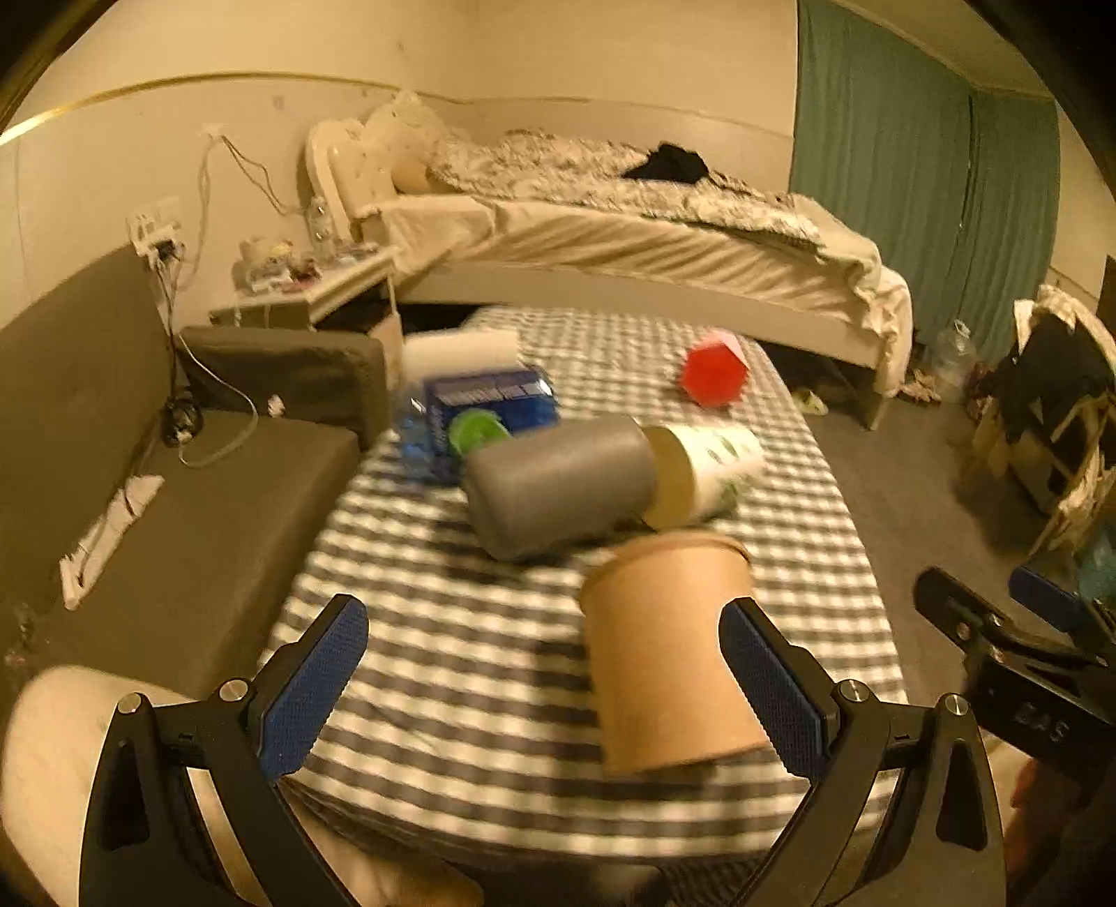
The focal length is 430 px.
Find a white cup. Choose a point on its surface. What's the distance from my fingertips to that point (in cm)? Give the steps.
Where the fingertips would meet: at (541, 590), depth ≈ 13.1 cm
White cup: at (703, 464), depth ≈ 24.0 cm
Forward = object depth - fingertip depth = 24.0 - 13.1 = 10.9 cm
Right of the fingertips ≈ 9.5 cm
Down from the fingertips ≈ -4.3 cm
Total distance = √(forward² + right² + down²) = √(10.9² + 9.5² + (-4.3)²) = 15.1 cm
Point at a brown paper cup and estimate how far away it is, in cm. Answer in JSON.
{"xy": [672, 703], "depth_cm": 13.1}
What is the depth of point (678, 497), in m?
0.247
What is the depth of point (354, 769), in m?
0.158
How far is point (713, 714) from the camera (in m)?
0.124
